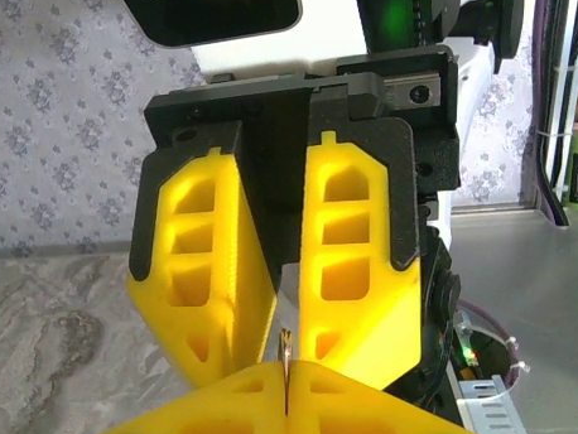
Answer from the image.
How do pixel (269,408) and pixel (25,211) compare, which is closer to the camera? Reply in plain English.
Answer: Pixel (269,408) is nearer the lens.
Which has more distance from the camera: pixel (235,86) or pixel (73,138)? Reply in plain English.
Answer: Pixel (73,138), it's more distant.
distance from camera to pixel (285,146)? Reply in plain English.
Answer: I'd say 149 millimeters.
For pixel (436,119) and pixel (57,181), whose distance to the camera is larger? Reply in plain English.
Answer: Pixel (57,181) is further away.
